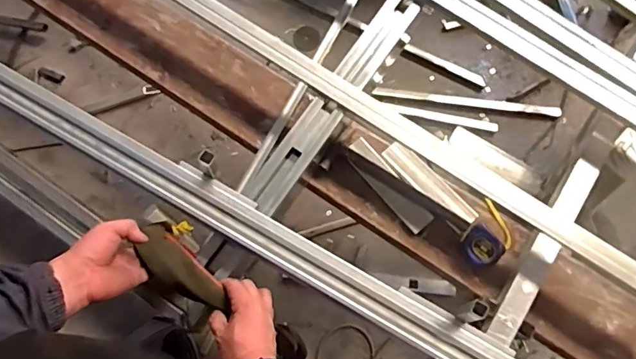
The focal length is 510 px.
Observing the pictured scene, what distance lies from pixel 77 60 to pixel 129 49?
803 mm

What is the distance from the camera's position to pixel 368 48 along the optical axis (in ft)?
2.918

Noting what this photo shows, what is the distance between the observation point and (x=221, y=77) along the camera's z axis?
971 millimetres

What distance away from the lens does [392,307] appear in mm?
728

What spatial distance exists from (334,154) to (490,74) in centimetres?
99.9

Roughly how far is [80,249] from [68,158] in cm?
108.4

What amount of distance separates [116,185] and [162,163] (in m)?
0.907

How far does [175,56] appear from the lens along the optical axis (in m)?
0.980

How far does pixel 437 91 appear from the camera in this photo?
167.5 cm

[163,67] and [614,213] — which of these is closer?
[163,67]

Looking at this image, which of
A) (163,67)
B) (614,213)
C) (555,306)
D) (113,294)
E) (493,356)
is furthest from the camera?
(614,213)

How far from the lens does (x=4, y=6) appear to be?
1672 mm

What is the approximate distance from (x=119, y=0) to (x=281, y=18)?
31.87 inches

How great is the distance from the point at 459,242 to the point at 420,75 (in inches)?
37.03

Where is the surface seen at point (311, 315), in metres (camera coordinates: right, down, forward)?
(-0.020, 0.397, 1.487)

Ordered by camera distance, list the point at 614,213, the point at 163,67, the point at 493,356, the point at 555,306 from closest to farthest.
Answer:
the point at 493,356, the point at 555,306, the point at 163,67, the point at 614,213

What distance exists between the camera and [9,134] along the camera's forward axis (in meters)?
1.570

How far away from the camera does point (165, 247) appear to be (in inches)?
28.39

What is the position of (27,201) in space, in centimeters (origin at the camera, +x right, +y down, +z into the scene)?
(-47.7, 3.6, 83.9)

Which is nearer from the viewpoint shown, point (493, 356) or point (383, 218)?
point (493, 356)

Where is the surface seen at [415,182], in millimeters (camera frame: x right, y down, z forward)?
(174, 5, 906)

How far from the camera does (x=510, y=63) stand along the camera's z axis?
166.6 centimetres
